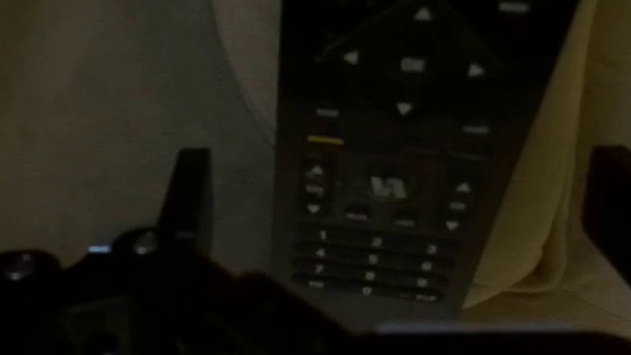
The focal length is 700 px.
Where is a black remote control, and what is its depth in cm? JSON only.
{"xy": [420, 40], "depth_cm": 14.3}
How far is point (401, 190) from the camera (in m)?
0.175
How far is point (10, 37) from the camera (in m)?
0.275
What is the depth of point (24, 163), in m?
0.246
